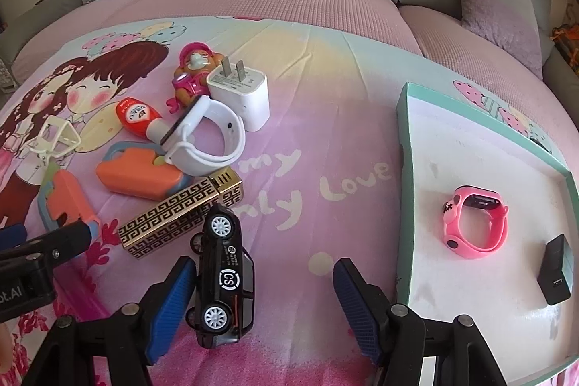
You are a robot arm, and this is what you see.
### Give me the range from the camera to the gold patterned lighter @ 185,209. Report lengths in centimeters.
Close to 13.4 cm.

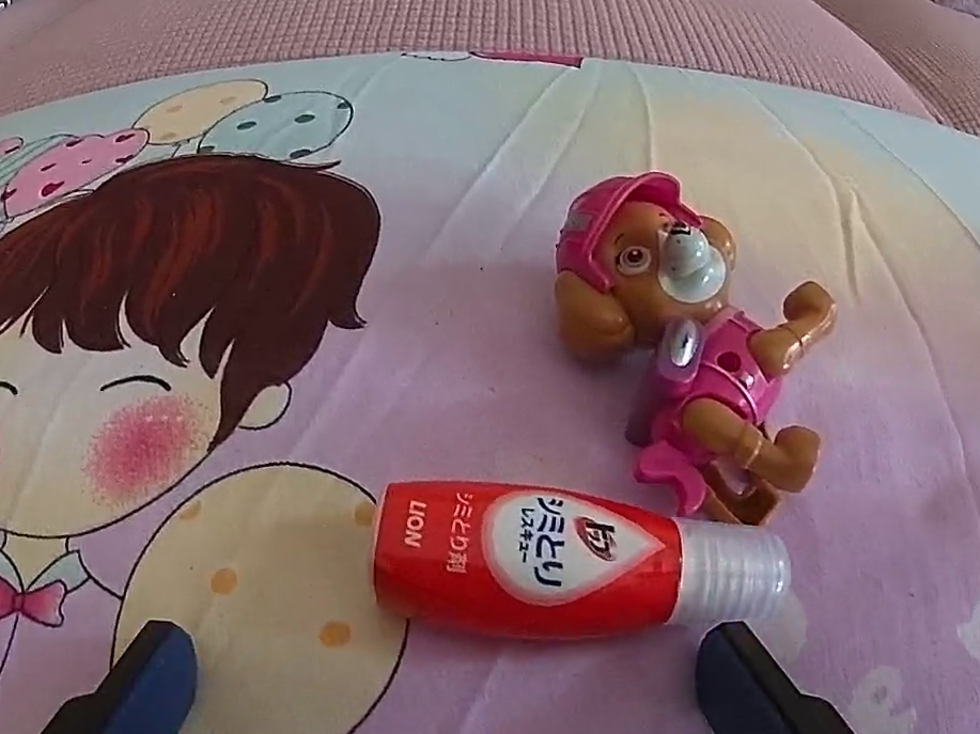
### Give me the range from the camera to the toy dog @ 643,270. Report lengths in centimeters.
Close to 12.7 cm.

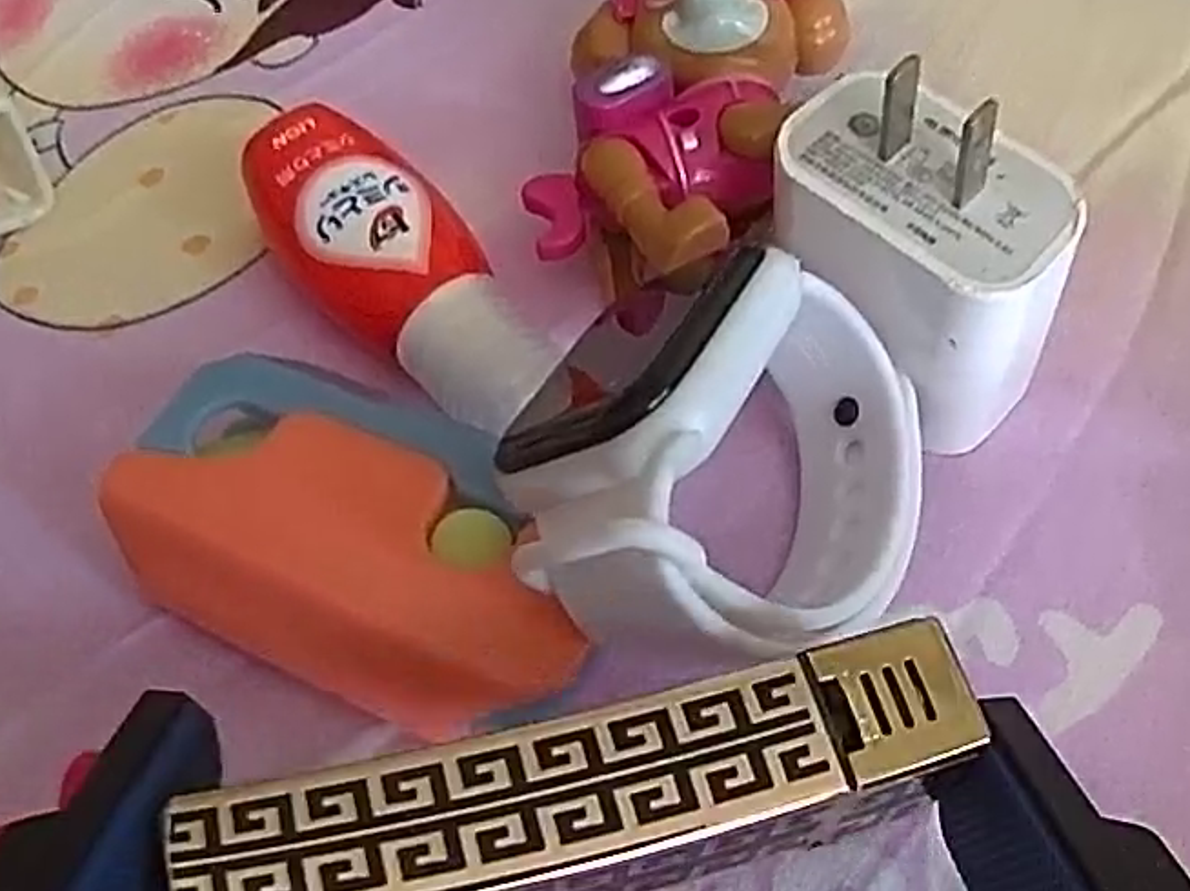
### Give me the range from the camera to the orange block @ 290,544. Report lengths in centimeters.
Close to 13.7 cm.

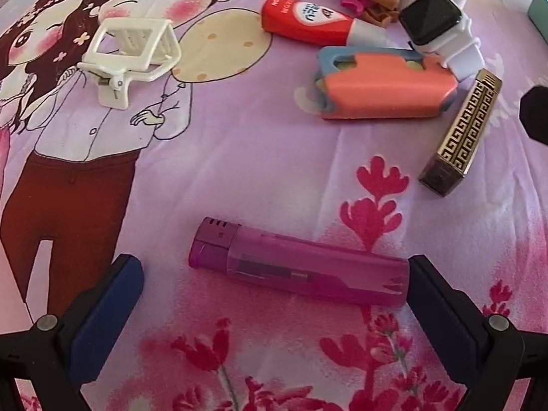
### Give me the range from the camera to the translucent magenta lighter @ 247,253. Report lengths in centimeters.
Close to 10.5 cm.

